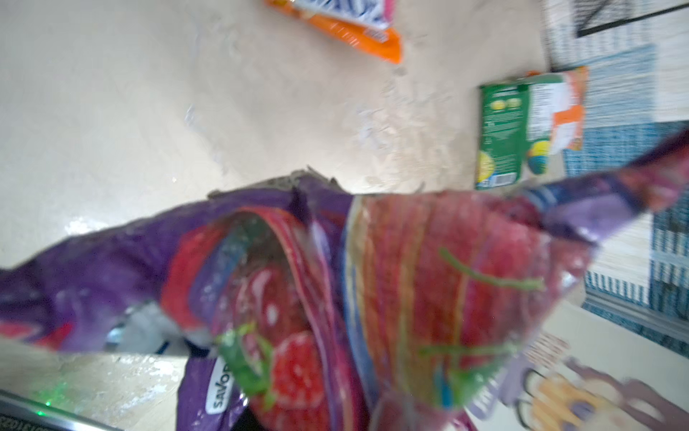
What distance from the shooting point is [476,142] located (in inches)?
14.12

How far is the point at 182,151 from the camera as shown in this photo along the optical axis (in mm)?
196

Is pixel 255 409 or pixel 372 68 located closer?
pixel 255 409

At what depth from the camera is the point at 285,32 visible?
8.46 inches

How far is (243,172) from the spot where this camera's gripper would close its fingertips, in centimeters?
16.9

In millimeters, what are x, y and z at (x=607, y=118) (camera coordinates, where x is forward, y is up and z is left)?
(439, 153, -506)

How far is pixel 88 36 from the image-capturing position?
16.1cm

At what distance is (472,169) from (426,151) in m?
0.104

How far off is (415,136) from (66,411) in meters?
0.412

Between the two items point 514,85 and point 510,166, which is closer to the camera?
point 514,85

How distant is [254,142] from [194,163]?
52 millimetres

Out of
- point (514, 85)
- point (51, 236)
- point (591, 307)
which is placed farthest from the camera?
point (591, 307)

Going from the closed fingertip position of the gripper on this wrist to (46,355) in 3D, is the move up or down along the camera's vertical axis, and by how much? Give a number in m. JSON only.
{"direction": "down", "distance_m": 0.053}

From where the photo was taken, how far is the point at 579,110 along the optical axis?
0.403m

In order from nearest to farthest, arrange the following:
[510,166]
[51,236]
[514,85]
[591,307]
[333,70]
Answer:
[51,236] < [333,70] < [514,85] < [510,166] < [591,307]

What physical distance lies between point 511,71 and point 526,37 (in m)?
0.056

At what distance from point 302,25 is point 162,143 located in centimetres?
15.5

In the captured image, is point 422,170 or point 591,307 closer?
point 422,170

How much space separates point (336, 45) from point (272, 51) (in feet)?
0.219

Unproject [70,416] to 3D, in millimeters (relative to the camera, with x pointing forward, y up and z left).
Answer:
(195, -158, 211)

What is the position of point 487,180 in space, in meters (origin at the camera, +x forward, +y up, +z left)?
(0.364, 0.039, -0.237)

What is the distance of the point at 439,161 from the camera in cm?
33.0

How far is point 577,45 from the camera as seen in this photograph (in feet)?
1.304

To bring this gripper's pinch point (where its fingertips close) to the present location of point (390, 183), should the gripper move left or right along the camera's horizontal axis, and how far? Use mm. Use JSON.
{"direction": "right", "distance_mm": 75}

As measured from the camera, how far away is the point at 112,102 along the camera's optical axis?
6.77 inches

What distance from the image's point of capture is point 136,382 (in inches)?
8.32

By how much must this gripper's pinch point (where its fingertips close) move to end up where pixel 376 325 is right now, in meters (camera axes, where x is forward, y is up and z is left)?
(-0.041, 0.027, -0.011)
